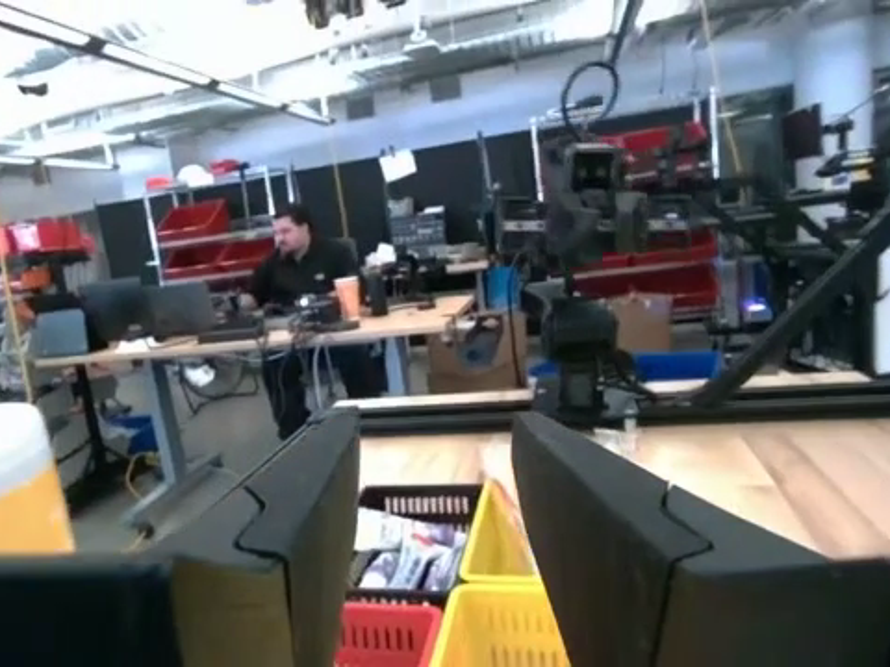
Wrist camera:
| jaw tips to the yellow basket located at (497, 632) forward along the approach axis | 180mm. |
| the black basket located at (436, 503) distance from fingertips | 427mm. |
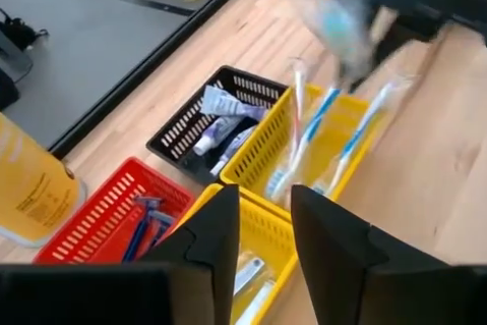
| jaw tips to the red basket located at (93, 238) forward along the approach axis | 223mm. |
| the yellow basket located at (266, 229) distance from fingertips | 221mm. |
